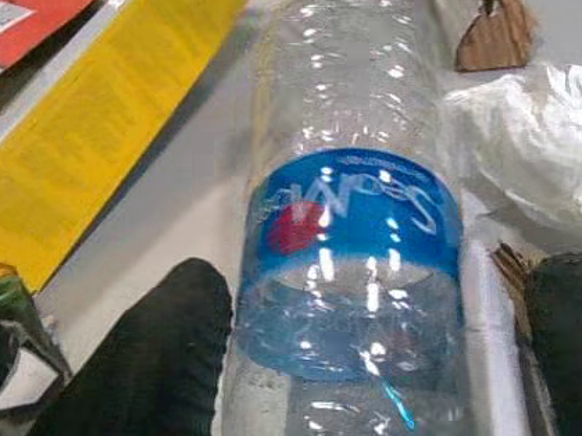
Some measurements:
Point (292,199) is how far from the camera? In inches, please.
Answer:
3.9
How much greater is the camera distance to point (109,221) than to point (204,368)? In inches, please.
Answer:
3.5
Estimate depth: point (354,221). In inches, please.
Answer:
3.7
Give me the range from the camera to point (493,365). In inches, please.
Answer:
3.0
i need the depth for point (215,358)
In inches, please.
Answer:
3.7
i need the depth for point (570,335)
In inches, please.
Answer:
3.1
